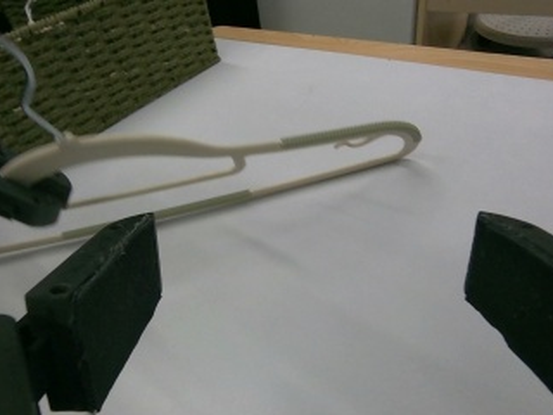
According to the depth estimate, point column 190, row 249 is 267 millimetres from the camera.
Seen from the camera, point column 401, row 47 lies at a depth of 497 millimetres.
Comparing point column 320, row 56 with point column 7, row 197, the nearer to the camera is point column 7, row 197.
